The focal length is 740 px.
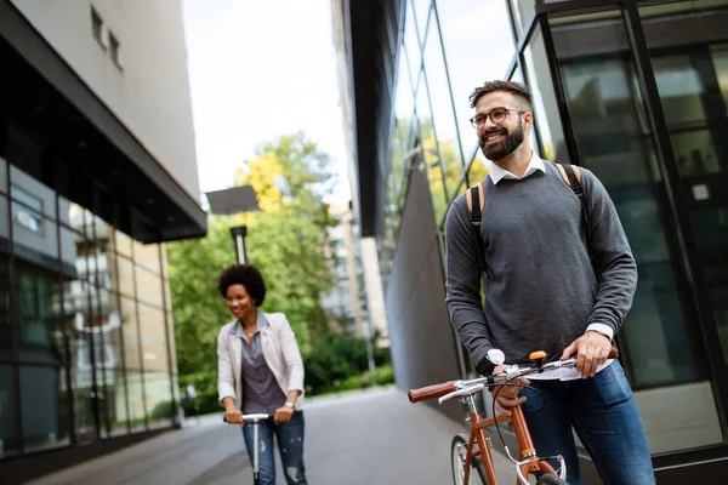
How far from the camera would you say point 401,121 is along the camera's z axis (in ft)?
48.9

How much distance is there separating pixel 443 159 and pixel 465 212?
7.90 meters

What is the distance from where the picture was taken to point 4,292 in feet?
42.8

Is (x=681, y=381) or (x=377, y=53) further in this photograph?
(x=377, y=53)

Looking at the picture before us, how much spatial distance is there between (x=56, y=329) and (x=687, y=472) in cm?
1335

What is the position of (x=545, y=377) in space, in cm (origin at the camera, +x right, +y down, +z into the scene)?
(58, 43, 238)

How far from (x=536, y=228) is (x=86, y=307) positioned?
16.5 metres

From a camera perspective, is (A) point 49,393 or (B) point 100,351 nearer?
(A) point 49,393

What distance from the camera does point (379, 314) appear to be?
78.8 metres

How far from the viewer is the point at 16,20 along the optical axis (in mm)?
10641

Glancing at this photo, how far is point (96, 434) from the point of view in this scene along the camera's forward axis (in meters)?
16.6

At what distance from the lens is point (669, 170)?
199 inches

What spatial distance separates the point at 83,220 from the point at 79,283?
1.64 meters

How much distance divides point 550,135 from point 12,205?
11.4 meters

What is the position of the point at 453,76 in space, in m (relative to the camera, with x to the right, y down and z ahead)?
(1.02, -1.90, 8.54)

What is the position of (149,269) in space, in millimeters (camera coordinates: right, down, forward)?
(-6726, 857, 23391)

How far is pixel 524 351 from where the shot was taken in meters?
2.40

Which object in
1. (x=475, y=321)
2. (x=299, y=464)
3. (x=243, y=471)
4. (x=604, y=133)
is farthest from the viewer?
(x=243, y=471)

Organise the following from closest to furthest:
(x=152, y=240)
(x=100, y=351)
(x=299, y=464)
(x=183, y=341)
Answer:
1. (x=299, y=464)
2. (x=100, y=351)
3. (x=152, y=240)
4. (x=183, y=341)

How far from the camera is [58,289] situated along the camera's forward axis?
15570 mm

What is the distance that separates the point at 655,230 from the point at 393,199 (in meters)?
14.9

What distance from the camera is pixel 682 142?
518 centimetres

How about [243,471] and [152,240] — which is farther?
[152,240]
